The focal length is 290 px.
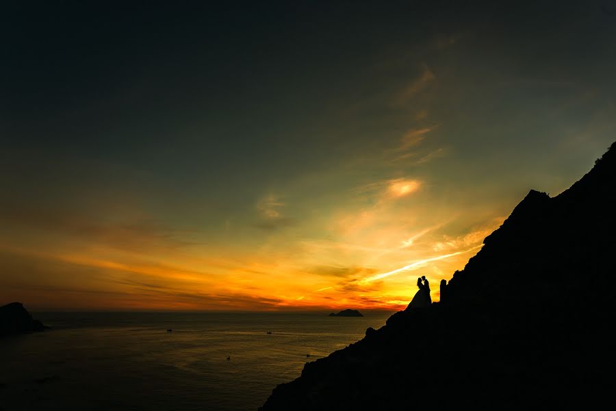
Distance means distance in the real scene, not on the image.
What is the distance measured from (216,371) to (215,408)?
2836cm

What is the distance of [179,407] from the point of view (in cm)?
4694

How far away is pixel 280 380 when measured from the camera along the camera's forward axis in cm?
6481

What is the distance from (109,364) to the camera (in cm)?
7975

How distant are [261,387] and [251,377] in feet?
29.4

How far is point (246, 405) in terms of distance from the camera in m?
49.0

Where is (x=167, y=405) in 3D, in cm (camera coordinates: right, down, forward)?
(-2355, 3340, 4825)

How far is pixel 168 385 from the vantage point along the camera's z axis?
196ft

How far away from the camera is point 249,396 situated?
5353cm

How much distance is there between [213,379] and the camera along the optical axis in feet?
216

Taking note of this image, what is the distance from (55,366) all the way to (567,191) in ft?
370

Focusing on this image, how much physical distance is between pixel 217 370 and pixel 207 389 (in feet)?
56.9

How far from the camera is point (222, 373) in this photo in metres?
70.8

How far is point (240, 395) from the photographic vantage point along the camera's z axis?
2136 inches

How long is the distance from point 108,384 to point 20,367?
3694 cm

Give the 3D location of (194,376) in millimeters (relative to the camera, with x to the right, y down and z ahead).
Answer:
(-26962, 40402, 68188)

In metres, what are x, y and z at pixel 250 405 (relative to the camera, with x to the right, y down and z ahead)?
(-9.90, 34.16, 49.34)
